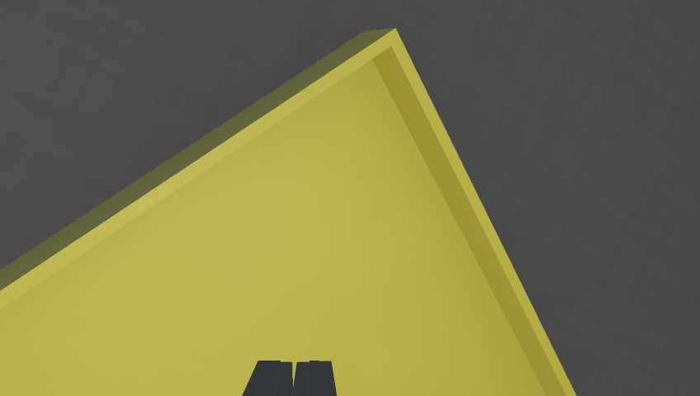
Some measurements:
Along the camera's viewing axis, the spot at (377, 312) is 173 millimetres out.
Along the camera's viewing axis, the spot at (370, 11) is 159 millimetres out.
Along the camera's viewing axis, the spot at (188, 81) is 145 millimetres out.
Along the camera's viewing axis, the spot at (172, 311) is 150 millimetres out.
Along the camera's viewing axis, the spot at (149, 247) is 145 millimetres out.
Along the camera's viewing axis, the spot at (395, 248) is 172 millimetres out.
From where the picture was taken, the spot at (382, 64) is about 155 millimetres away.
